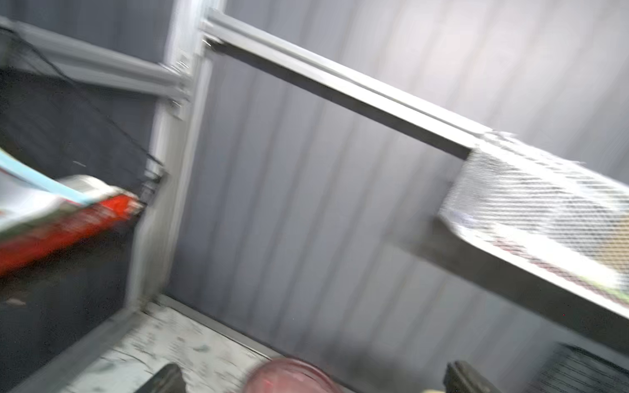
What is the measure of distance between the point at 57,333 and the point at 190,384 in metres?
0.209

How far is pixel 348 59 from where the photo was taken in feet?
1.326

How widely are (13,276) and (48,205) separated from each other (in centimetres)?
5.8

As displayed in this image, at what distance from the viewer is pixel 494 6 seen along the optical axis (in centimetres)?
36.0

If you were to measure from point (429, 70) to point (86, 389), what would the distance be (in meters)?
0.595

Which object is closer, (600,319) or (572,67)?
(572,67)

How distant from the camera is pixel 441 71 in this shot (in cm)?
38.5

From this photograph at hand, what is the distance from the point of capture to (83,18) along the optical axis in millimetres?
300

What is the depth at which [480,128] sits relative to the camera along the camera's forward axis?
14.72 inches

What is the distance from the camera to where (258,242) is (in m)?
0.496

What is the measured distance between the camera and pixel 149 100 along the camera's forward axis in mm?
412

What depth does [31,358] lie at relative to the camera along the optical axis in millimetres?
367

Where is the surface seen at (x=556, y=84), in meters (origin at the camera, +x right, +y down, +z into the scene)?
(0.301, -0.129, 0.360)

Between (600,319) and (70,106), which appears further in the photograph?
(600,319)

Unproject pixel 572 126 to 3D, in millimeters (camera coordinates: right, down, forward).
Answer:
(327, -82, 363)

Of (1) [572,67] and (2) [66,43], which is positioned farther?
(1) [572,67]

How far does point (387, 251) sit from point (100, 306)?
19.45 inches

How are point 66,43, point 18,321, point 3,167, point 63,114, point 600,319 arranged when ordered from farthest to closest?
point 600,319 > point 18,321 > point 63,114 > point 66,43 > point 3,167

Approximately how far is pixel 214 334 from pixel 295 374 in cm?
31.2

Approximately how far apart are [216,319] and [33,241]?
0.464 metres

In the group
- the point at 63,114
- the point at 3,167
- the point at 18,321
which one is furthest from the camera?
the point at 18,321

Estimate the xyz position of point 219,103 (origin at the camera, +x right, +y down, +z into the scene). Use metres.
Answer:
(-0.151, -0.137, 0.457)

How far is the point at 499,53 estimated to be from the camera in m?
0.369
